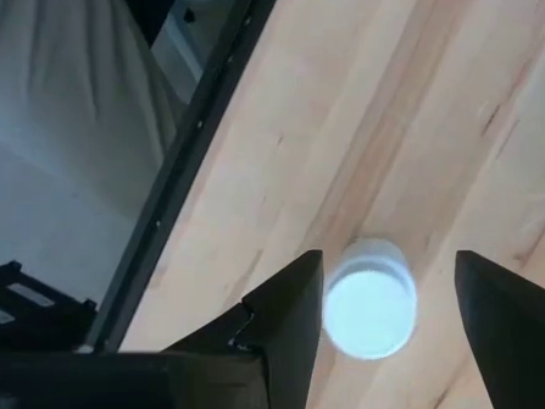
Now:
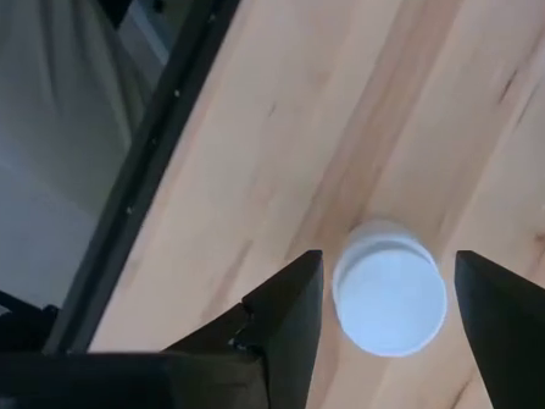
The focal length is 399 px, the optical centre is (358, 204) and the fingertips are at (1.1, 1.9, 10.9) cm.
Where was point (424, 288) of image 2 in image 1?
[397, 303]
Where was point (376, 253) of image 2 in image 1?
[358, 272]
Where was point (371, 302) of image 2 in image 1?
[355, 311]
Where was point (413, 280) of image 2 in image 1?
[388, 296]
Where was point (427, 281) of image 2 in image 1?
[400, 297]
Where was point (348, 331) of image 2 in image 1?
[332, 335]
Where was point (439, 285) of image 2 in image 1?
[411, 300]
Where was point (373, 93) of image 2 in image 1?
[369, 125]
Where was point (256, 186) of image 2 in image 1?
[266, 204]
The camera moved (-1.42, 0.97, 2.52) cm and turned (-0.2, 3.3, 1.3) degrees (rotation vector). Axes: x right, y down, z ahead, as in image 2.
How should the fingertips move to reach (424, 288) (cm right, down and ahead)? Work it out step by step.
Match in image 1: (397, 303)
Lens distortion: small
With the camera's turn undone = (397, 303) rotated by (0.2, -3.3, -1.3) degrees = (376, 300)
Parallax in x = 376 - 424 = -48 px
Pixels from centre = 376 - 358 = 18 px
Depth = (focal length × move right - pixels from centre × move ahead) / parallax = (399 × (-1.42) - 18 × 2.52) / (-48) = (-566.58 - 45.36) / (-48) = -611.94 / (-48) = 12.7 cm
Right of the camera = (x - centre x) × depth / focal length = (424 - 358) × 12.7 / 399 = 2.1 cm
Down from the camera = (y - centre y) × depth / focal length = (288 - 204) × 12.7 / 399 = 2.7 cm
Offset = (right, down, depth) - fingertips = (2.1, 2.7, 12.7) - (1.1, 1.9, 10.9) = (1.0, 0.8, 1.8) cm
If I closed now, would that point be between the fingertips? maybe
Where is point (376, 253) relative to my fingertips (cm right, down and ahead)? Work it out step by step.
Match in image 1: (358, 272)
Lens distortion: small
With the camera's turn undone = (358, 272) rotated by (0.2, -3.3, -1.3) degrees = (337, 271)
Parallax in x = 337 - 376 = -39 px
Pixels from centre = 337 - 358 = -21 px
Depth = (focal length × move right - pixels from centre × move ahead) / parallax = (399 × (-1.42) - (-21) × 2.52) / (-39) = (-566.58 - (-52.92)) / (-39) = -513.66 / (-39) = 13.2 cm
Right of the camera = (x - centre x) × depth / focal length = (376 - 358) × 13.2 / 399 = 0.6 cm
Down from the camera = (y - centre y) × depth / focal length = (253 - 204) × 13.2 / 399 = 1.6 cm
Offset = (right, down, depth) - fingertips = (0.6, 1.6, 13.2) - (1.1, 1.9, 10.9) = (-0.5, -0.3, 2.3) cm
If I closed now, would that point be between the fingertips? no
